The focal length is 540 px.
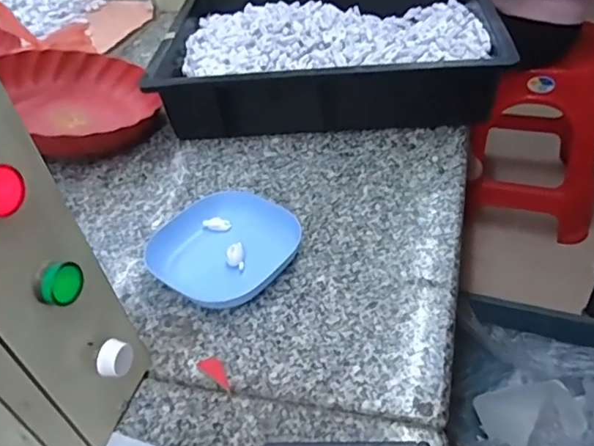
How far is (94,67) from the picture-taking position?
847 millimetres

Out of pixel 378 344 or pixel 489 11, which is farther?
pixel 489 11

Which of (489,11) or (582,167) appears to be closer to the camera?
(489,11)

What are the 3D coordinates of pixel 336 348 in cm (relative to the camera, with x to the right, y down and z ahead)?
(3.4, 10.7, 46.0)

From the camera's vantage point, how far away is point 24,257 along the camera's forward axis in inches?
12.62

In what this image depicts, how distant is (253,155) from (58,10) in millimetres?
739

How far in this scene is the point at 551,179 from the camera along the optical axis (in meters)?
1.85

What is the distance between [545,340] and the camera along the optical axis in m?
1.17

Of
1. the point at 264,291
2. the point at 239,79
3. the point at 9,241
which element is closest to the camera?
the point at 9,241

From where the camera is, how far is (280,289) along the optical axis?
1.703 ft

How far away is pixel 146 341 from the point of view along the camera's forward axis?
493 mm

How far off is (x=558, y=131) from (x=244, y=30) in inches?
51.65

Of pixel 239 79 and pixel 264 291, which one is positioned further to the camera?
pixel 239 79

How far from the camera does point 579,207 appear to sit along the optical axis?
1461 mm

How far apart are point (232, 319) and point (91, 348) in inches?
5.50

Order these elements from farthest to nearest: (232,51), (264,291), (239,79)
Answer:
(232,51) > (239,79) > (264,291)

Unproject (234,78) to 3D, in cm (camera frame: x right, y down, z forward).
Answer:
(-7.5, -17.5, 66.2)

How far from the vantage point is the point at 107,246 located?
23.59 inches

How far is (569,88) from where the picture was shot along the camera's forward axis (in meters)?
1.33

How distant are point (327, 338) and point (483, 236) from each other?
4.356 ft

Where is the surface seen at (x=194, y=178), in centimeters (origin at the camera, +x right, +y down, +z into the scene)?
(-12.6, -5.4, 67.6)

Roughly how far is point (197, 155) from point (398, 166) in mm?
261

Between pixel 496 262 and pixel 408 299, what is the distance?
4.287 feet
